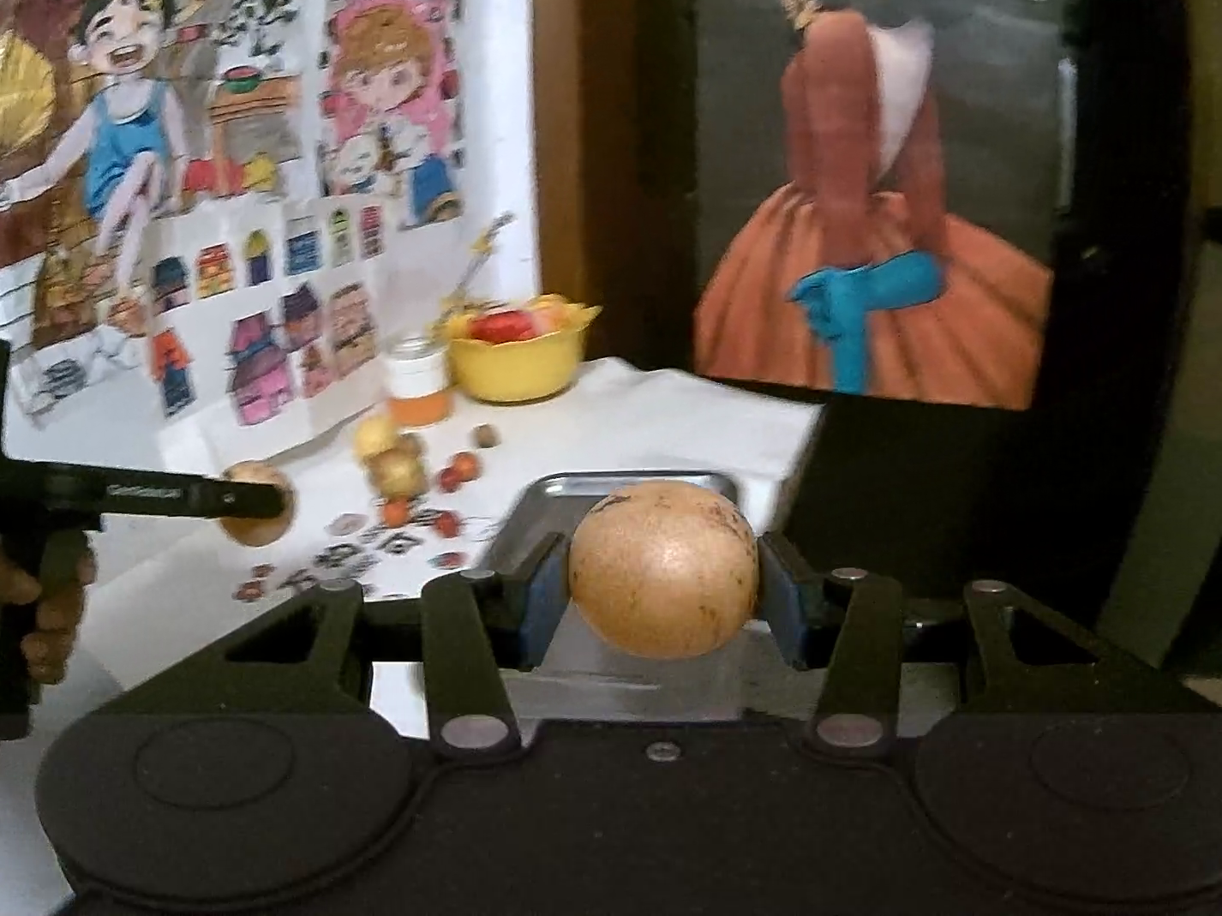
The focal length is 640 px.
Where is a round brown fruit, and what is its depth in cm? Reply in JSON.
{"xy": [663, 558], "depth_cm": 12.2}
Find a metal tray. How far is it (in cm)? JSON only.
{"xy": [554, 504], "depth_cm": 59.0}
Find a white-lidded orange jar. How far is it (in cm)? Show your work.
Location: (416, 364)
Edges: (414, 334), (421, 427)
Size in pixels = sqrt((421 - 414)^2 + (427 - 334)^2) = 93 px
Physical size: about 11.4 cm
Depth = focal length * physical size / size in pixels = 640 * 11.4 / 93 = 78.5 cm
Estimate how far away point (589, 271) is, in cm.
93.5
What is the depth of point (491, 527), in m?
0.559
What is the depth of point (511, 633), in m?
0.092
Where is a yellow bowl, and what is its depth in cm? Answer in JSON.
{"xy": [535, 368], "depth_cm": 78.2}
